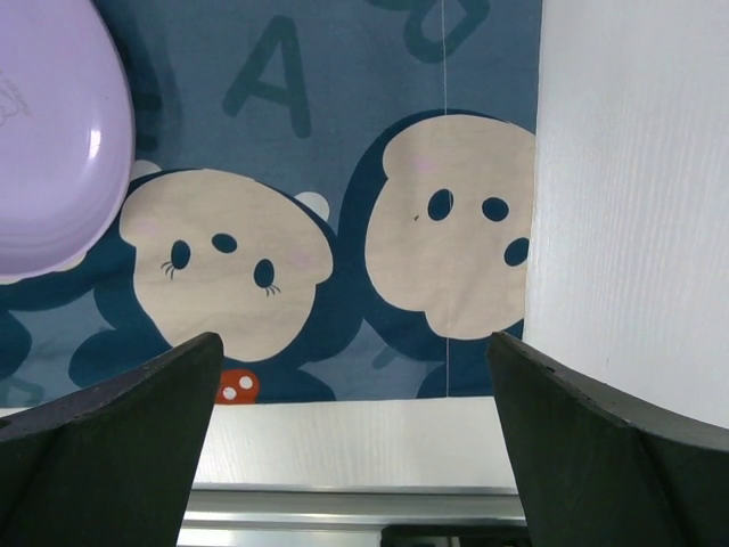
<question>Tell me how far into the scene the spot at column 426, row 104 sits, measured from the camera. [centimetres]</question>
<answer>24.6cm or so.</answer>
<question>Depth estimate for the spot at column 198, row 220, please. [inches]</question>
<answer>10.9in from the camera.</answer>
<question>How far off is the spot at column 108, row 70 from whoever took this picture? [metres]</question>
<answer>Close to 0.233m.</answer>
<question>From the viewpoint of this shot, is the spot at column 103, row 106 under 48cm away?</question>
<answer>Yes.</answer>
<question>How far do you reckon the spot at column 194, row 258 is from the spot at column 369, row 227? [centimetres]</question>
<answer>Estimated: 11.5cm.</answer>
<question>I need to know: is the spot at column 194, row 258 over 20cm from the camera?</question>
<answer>Yes.</answer>
